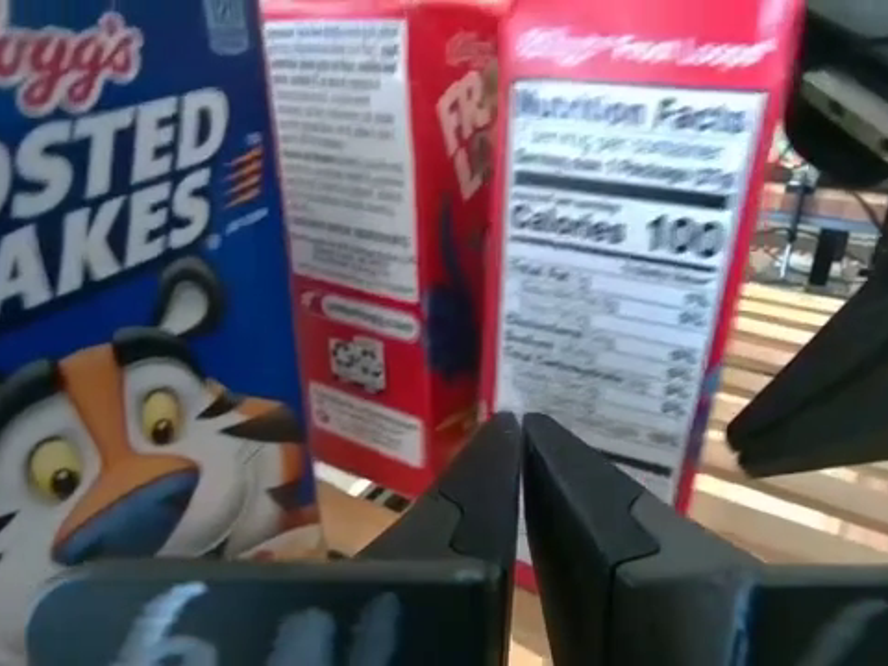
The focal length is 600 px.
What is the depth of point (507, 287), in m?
0.114
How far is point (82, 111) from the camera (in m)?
0.069
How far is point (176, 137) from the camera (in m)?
0.080
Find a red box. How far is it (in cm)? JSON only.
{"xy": [646, 82], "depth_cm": 8.9}
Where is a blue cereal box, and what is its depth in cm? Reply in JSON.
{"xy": [91, 437], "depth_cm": 7.9}
